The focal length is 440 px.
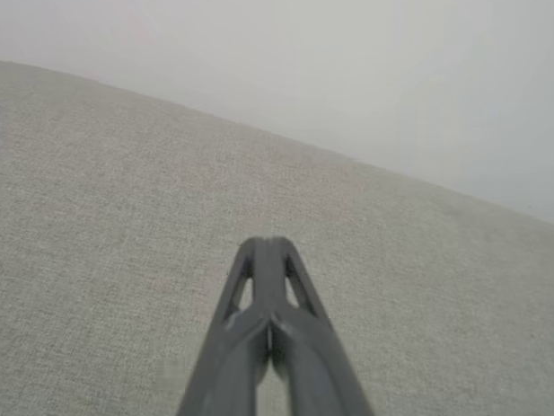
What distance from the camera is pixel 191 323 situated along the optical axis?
250 mm

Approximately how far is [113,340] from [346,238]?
0.626 feet

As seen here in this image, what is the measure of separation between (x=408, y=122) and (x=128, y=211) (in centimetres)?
51.2

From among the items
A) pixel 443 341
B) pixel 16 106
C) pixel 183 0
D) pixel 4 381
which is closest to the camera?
pixel 4 381

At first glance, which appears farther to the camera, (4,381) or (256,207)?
(256,207)

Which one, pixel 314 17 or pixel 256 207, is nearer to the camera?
pixel 256 207

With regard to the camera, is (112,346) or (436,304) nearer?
(112,346)

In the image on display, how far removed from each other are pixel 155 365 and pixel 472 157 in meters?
0.650

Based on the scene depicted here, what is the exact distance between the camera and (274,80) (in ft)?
2.128

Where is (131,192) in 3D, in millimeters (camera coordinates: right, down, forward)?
(-107, -12, 324)

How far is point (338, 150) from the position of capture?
71.3 cm

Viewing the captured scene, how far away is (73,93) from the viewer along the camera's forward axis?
0.454m

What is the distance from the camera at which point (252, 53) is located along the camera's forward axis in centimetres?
62.6

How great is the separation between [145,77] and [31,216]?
41.7cm

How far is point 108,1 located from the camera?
0.582 metres

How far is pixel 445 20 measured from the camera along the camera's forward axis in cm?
60.3

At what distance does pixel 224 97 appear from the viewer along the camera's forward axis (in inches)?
26.07

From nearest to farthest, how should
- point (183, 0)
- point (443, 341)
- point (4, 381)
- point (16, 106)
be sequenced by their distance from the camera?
point (4, 381)
point (443, 341)
point (16, 106)
point (183, 0)

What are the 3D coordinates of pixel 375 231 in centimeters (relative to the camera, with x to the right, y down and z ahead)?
(8.3, 1.8, 37.8)

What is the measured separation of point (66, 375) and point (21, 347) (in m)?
0.027

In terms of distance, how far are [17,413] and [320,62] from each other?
1.850 feet

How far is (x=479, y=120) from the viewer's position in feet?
2.270

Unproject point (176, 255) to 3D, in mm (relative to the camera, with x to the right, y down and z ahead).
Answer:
(-64, 30, 285)
